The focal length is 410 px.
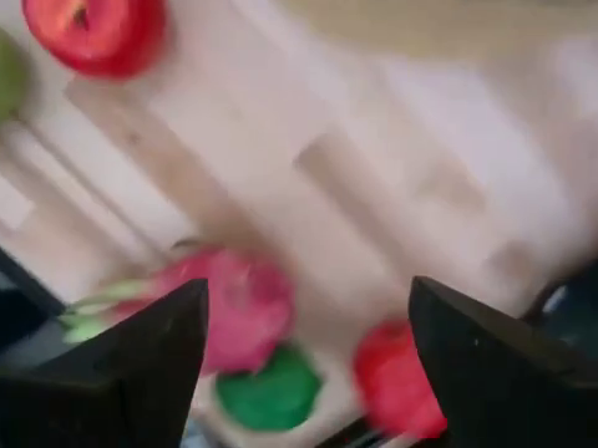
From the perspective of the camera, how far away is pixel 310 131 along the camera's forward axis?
291mm

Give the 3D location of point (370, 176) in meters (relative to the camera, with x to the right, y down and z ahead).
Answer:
(0.052, -0.035, 0.301)

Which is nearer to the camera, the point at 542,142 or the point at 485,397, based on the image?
the point at 485,397

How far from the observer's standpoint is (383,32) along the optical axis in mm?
269

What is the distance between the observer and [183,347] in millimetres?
82

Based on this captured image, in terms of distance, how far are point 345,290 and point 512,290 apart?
13.1 centimetres

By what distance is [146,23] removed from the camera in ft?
0.722

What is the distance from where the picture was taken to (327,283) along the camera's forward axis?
33.0 centimetres

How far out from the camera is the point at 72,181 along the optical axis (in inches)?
11.99

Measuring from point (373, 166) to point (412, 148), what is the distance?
3.0 cm

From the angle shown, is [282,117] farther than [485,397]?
Yes

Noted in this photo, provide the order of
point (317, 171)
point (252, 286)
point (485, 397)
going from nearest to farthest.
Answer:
point (485, 397)
point (252, 286)
point (317, 171)

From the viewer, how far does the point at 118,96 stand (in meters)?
0.284

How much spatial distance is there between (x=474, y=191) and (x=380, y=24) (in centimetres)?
13.5

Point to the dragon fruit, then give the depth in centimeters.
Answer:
(231,305), 25.3 centimeters

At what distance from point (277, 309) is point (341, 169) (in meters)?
0.112

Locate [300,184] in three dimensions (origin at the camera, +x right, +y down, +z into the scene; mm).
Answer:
(1, -29, 304)

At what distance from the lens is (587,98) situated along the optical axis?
282 mm
